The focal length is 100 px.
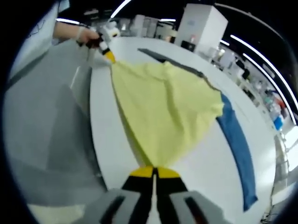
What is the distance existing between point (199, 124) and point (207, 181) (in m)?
0.119

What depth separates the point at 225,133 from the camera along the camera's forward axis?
0.211 meters

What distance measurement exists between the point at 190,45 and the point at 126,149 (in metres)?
2.869

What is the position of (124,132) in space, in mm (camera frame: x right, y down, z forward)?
(-49, 21, 158)

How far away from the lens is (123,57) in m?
0.374

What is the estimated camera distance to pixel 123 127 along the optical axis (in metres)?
0.163

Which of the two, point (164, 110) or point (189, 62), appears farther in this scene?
point (189, 62)

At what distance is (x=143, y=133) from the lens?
165 millimetres

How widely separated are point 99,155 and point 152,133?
95 millimetres

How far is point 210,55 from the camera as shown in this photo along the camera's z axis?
1.797 meters

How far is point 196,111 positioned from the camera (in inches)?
8.64

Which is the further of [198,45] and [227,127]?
[198,45]

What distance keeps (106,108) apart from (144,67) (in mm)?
226

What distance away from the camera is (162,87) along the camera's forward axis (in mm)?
255

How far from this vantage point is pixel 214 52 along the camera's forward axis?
5.445 feet

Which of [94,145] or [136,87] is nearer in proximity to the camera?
[94,145]

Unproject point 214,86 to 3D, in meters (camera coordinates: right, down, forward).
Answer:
(0.300, -0.170, 0.394)
